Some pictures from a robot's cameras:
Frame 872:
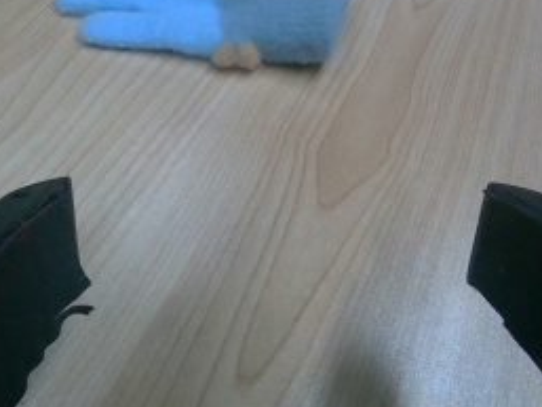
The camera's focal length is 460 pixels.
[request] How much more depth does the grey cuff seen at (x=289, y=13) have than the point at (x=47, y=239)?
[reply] 99 mm.
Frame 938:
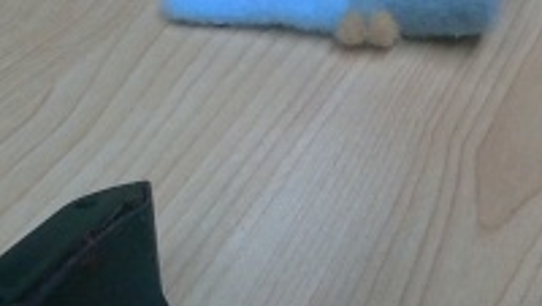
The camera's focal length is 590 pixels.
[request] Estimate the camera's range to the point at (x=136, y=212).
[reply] 91 mm.
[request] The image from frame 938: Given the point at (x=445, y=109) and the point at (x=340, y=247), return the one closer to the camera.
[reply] The point at (x=340, y=247).
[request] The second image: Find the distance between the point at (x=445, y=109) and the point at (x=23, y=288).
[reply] 121 mm.
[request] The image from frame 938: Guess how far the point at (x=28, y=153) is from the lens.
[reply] 169 mm.
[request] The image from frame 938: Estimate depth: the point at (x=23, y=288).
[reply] 68 mm.
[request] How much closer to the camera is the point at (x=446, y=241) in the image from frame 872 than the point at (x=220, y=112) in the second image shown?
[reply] 26 mm.
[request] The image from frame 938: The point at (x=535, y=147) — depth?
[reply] 147 mm.
